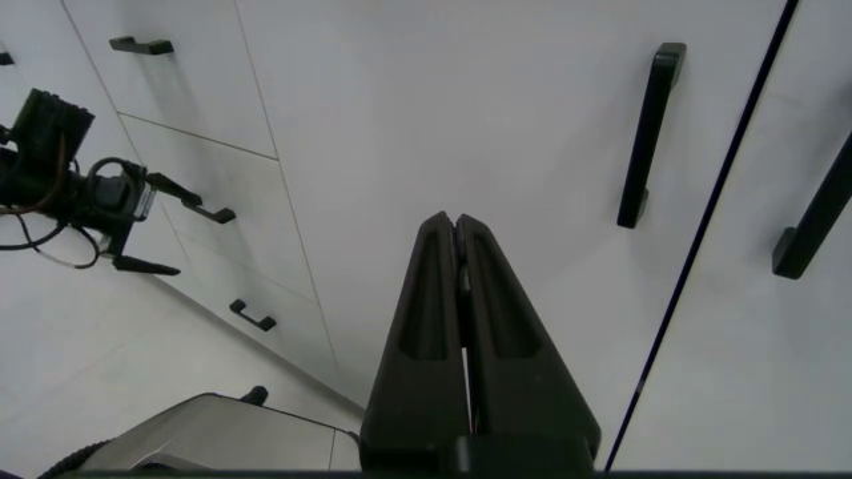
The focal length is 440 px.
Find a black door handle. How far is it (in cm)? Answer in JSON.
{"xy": [670, 55], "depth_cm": 20.0}
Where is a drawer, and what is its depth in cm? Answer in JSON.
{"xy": [188, 88], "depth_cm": 49.7}
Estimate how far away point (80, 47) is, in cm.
60.2
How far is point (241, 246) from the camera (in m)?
0.647
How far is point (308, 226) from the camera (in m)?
0.506
